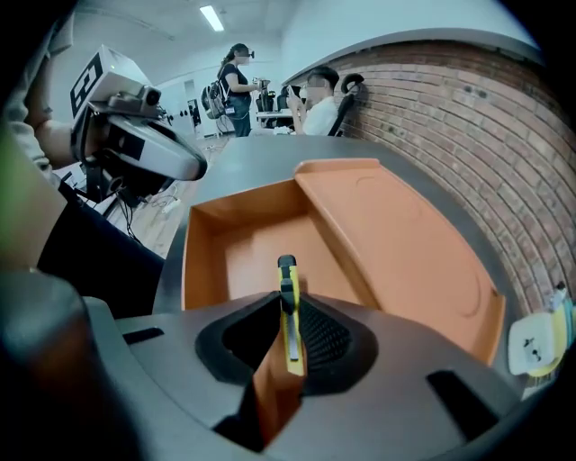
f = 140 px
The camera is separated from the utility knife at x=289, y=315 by 10.5 cm.
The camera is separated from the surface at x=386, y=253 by 8.3 cm.
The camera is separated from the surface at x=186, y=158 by 9.1 cm.
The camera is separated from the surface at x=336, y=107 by 72.4 cm.
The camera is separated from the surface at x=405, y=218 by 10.5 cm.
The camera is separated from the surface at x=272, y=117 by 139.7 cm.
